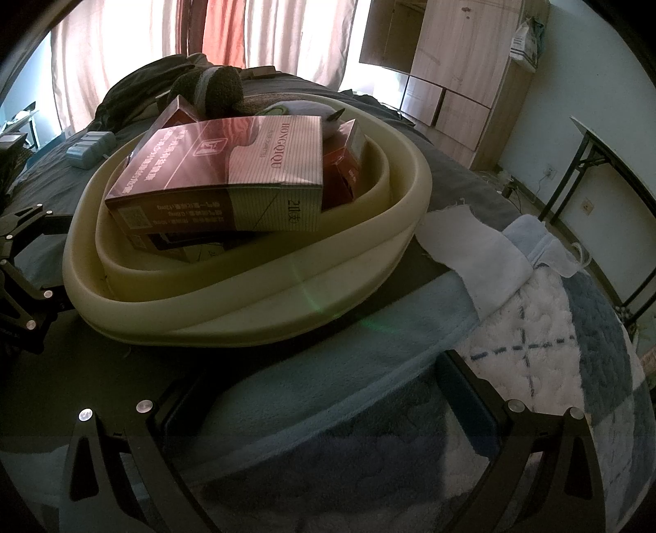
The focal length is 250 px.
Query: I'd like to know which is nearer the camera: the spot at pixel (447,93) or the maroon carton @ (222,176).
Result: The maroon carton @ (222,176) is nearer.
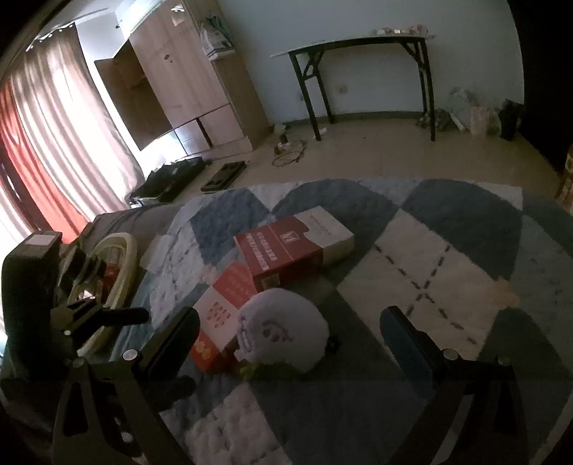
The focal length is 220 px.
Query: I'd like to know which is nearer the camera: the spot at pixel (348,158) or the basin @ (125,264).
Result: The basin @ (125,264) is nearer.
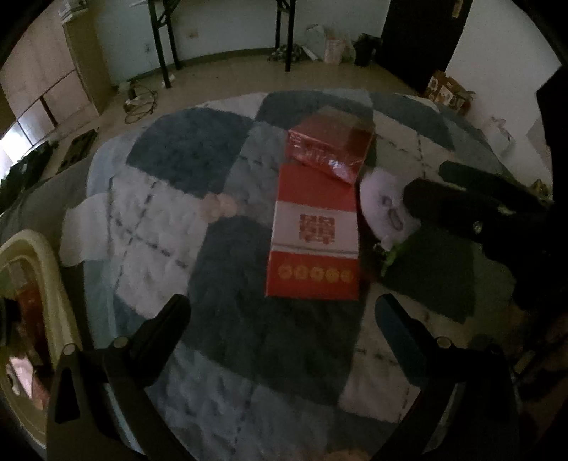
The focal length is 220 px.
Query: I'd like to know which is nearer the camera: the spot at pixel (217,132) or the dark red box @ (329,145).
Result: The dark red box @ (329,145) is nearer.
